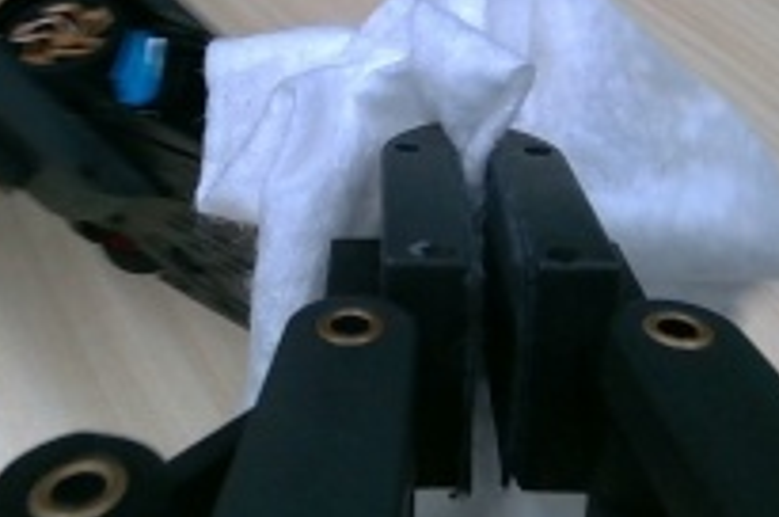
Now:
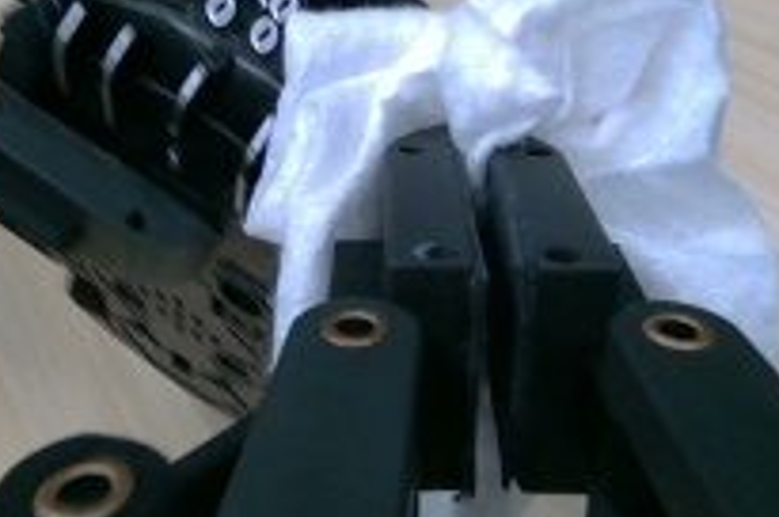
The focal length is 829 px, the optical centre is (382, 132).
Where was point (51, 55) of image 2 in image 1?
moved
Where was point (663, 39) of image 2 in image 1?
moved
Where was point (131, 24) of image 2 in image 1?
moved
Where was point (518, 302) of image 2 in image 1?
on the gripper
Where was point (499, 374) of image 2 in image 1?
on the gripper
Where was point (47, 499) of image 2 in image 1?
on the gripper
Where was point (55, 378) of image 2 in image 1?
out of view
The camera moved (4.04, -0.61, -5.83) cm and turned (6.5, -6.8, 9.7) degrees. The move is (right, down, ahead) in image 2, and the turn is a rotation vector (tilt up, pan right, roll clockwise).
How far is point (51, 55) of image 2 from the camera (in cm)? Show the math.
Match in image 1: it moved, so can't triangulate
Depth by eye ≈ 12.4 cm
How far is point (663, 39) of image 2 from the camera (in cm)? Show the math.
Match in image 1: it moved, so can't triangulate
Depth by eye ≈ 11.8 cm
